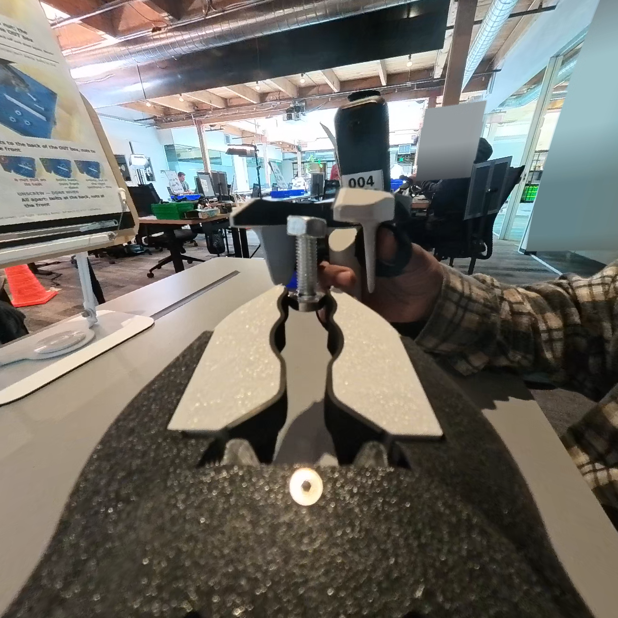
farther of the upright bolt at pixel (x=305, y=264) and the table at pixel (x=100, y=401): The table
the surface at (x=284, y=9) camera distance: 9.6 ft
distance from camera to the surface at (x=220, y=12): 10.4 ft
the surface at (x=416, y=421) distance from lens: 0.2 ft
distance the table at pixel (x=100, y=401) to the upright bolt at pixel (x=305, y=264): 1.1 ft
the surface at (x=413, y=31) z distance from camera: 10.1 ft
